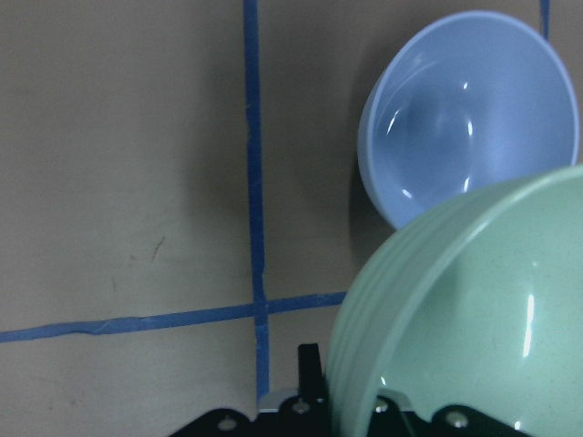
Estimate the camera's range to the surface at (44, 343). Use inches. approx. 11.8 in
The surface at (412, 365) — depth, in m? approx. 0.180 m
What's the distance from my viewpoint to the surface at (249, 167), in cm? approx. 31.4 cm
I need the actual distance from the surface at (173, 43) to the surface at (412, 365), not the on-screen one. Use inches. approx. 9.8 in
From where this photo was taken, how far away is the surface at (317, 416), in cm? approx. 11.1 cm
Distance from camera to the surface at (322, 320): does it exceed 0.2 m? yep
